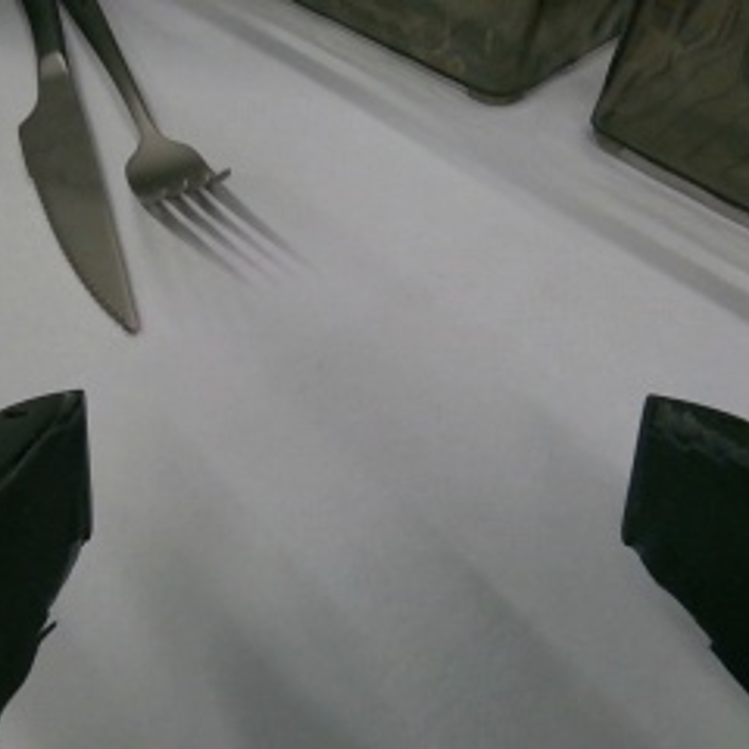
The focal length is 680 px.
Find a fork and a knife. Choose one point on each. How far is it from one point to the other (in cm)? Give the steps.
Fork: pixel (166, 173), depth ≈ 19.6 cm
Knife: pixel (63, 163), depth ≈ 20.2 cm
Gap in the image plane ≈ 3.2 cm
Depth gap = 20.2 - 19.6 = 0.6 cm
Total distance = √(gap in the image plane² + depth gap²) = √(3.2² + 0.6²) = 3.3 cm
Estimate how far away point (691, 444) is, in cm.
8.2
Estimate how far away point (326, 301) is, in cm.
16.8
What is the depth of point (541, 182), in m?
0.19
